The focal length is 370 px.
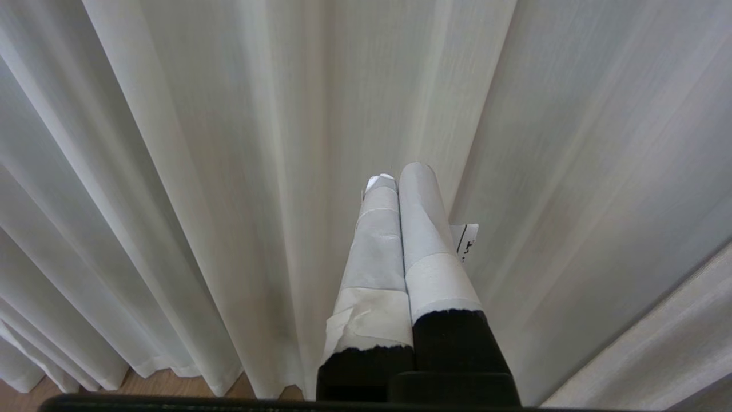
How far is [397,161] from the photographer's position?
1.498 ft

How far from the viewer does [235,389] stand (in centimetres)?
94.8

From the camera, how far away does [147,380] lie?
966 millimetres

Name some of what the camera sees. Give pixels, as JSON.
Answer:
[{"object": "curtains", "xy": [201, 171]}, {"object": "small white tag", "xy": [466, 240]}]

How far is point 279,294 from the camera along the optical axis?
688 millimetres
